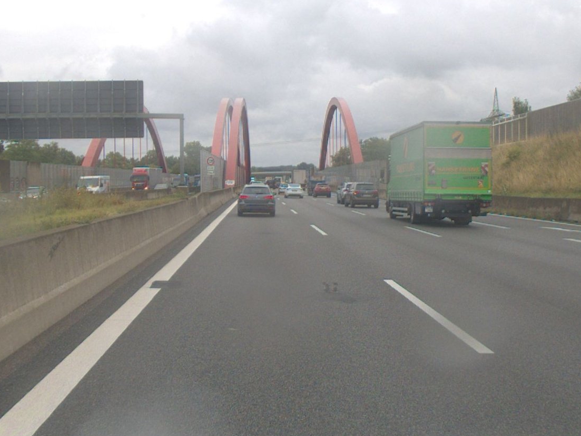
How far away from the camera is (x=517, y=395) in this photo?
6.34 m

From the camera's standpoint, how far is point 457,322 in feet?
31.6

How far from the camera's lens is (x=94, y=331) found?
8.76 metres

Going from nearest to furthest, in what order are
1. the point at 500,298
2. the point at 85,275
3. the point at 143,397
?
the point at 143,397, the point at 85,275, the point at 500,298

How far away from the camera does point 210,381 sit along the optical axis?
22.0 ft

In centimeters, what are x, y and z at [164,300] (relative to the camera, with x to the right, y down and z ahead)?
(-163, 101, 1098)

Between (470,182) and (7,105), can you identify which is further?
(7,105)

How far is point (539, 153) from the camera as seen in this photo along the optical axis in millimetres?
59829

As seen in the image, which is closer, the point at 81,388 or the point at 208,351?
the point at 81,388

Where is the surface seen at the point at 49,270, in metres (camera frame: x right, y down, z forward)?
(-2.62, 0.54, 9.26)

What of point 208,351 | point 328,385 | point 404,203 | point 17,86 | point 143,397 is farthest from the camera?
point 17,86

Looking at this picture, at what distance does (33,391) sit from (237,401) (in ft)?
4.98

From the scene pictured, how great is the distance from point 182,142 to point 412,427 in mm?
71653

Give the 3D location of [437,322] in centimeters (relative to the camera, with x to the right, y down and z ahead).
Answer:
(165, 111, 961)

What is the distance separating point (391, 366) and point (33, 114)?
73.8m

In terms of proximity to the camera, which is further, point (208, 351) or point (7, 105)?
point (7, 105)

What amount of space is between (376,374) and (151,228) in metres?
12.0

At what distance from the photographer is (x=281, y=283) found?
13.3 metres

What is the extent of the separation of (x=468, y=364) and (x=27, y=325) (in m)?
4.04

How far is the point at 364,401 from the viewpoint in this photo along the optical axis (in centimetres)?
608

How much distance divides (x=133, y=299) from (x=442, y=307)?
13.0 feet

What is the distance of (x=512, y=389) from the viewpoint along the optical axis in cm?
657

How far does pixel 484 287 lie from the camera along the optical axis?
1305 cm
